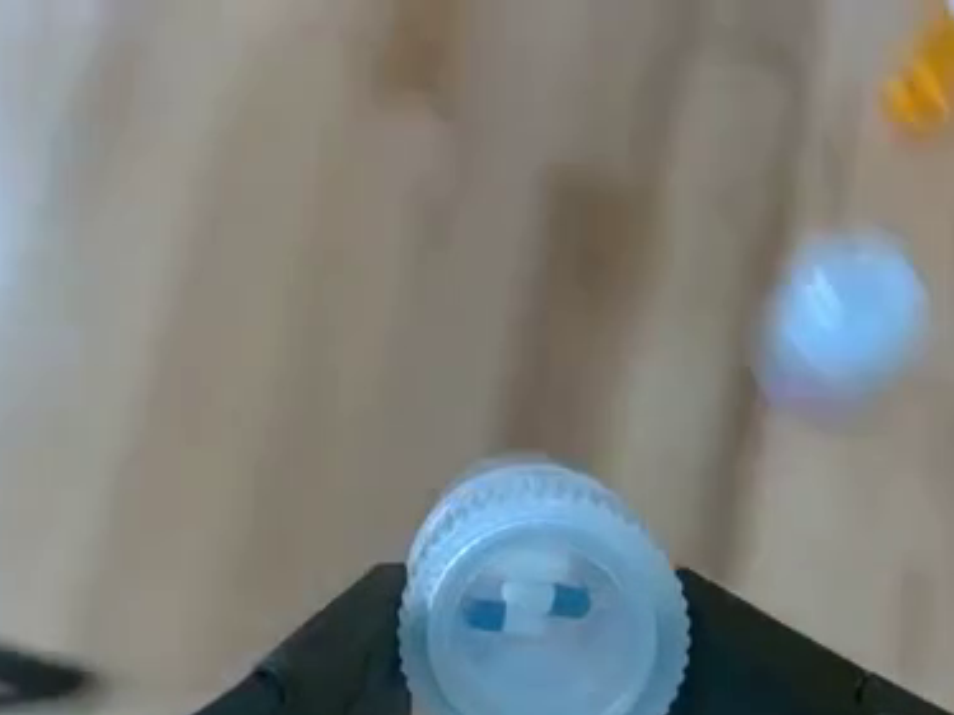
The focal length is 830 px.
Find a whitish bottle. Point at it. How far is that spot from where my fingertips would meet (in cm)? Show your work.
Where the fingertips would meet: at (548, 609), depth: about 11.0 cm
Whitish bottle: at (540, 645), depth: about 8.8 cm
Forward = object depth - fingertip depth = 8.8 - 11.0 = -2.2 cm
Right of the fingertips: about -0.3 cm
Down from the fingertips: about 0.0 cm
Distance = sqrt(forward^2 + right^2 + down^2) = sqrt((-2.2)^2 + (-0.3)^2 + 0.0^2) = 2.2 cm
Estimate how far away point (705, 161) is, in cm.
29.1
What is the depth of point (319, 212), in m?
0.308
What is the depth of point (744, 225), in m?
0.285
